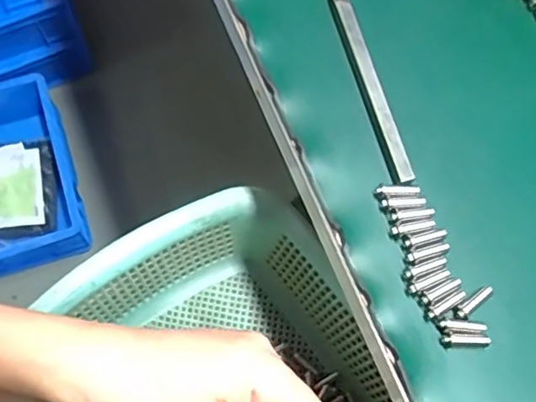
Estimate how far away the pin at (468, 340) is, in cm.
28.0
